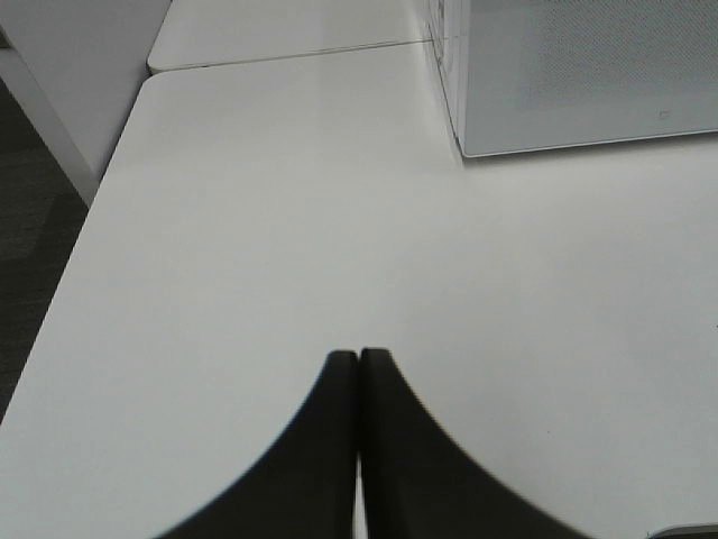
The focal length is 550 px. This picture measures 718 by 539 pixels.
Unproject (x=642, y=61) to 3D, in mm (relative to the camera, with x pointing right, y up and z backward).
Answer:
(236, 152, -463)

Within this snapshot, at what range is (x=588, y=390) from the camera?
0.380 meters

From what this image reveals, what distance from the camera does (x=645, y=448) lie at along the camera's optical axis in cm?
35.0

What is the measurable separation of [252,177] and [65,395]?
0.264 metres

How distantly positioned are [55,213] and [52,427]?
62.24 inches

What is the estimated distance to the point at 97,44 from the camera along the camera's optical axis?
65.1 centimetres

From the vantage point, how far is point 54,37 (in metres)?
0.568

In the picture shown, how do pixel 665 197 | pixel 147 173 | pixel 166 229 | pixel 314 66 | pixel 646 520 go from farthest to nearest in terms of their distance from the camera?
pixel 314 66 → pixel 147 173 → pixel 166 229 → pixel 665 197 → pixel 646 520

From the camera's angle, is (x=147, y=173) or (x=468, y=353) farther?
(x=147, y=173)

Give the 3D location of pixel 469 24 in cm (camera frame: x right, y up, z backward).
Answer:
(8.9, 17.5, -44.1)

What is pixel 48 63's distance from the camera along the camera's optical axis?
55.3cm

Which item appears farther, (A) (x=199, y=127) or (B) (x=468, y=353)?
(A) (x=199, y=127)

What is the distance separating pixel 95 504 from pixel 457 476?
1.237 ft

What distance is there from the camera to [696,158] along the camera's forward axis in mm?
513

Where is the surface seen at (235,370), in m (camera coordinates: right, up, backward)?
(-0.093, -0.095, -0.425)

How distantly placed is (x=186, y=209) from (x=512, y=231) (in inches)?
12.47

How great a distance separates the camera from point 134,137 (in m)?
0.656

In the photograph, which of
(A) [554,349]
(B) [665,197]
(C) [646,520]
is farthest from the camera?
(B) [665,197]

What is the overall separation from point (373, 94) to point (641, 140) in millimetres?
290

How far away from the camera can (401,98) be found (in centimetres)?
64.2

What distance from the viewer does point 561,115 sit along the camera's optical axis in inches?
19.71

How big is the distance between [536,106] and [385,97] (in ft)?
0.674

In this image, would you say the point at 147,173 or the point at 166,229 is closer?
the point at 166,229
